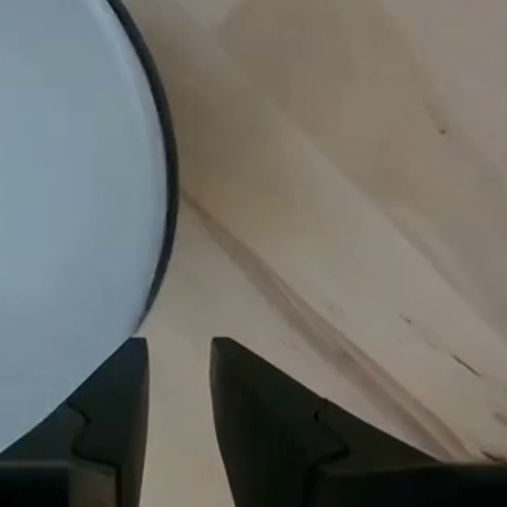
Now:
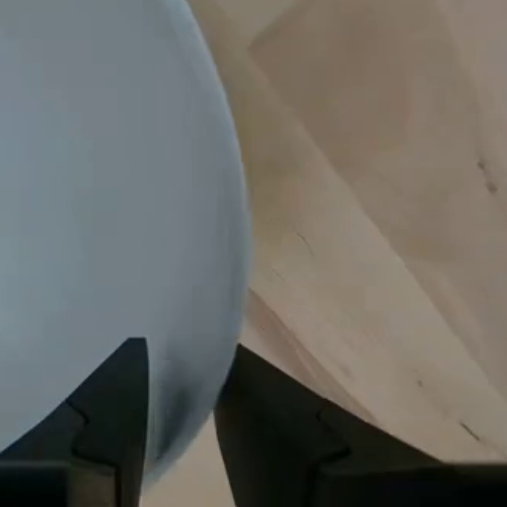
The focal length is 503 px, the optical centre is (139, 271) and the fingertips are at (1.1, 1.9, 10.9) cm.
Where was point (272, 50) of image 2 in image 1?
[229, 35]
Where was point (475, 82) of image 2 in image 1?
[411, 41]
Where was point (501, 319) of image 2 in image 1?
[477, 253]
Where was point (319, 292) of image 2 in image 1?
[299, 239]
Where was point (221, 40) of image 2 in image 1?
[184, 30]
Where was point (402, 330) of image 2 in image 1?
[383, 269]
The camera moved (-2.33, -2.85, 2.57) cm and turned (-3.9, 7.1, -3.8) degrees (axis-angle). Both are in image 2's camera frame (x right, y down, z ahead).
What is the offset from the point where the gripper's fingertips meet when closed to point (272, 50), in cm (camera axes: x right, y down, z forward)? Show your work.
Same point in image 1: (229, 35)
Lens distortion: small
Without the rotation = (229, 35) rotated by (3.9, -7.1, 3.8) degrees = (185, 1)
Disparity in x = 185 - 272 = -87 px
Pixels from centre = 185 - 139 = 46 px
Depth = (focal length × move right - pixels from centre × move ahead) / disparity = (503 × (-2.33) - 46 × 2.57) / (-87) = (-1171.99 - 118.22) / (-87) = -1290.21 / (-87) = 14.8 cm
Right of the camera = (x - centre x) × depth / focal length = (272 - 139) × 14.8 / 503 = 3.9 cm
Down from the camera = (y - centre y) × depth / focal length = (50 - 271) × 14.8 / 503 = -6.5 cm
Offset = (right, down, depth) - fingertips = (3.9, -6.5, 14.8) - (1.1, 1.9, 10.9) = (2.8, -8.4, 3.9) cm
Is that point where the fingertips would close? no
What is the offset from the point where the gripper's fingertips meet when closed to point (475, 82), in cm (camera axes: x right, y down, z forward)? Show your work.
Same point in image 1: (411, 41)
Lens distortion: small
Without the rotation = (411, 41) rotated by (3.9, -7.1, 3.8) degrees = (357, 30)
Disparity in x = 357 - 475 = -118 px
Pixels from centre = 357 - 139 = 218 px
Depth = (focal length × move right - pixels from centre × move ahead) / disparity = (503 × (-2.33) - 218 × 2.57) / (-118) = (-1171.99 - 560.26) / (-118) = -1732.25 / (-118) = 14.7 cm
Right of the camera ≈ 10.0 cm
Down from the camera ≈ -5.6 cm
Offset = (right, down, depth) - fingertips = (10.0, -5.6, 14.7) - (1.1, 1.9, 10.9) = (8.9, -7.5, 3.8) cm
Is that point where the fingertips would close? no
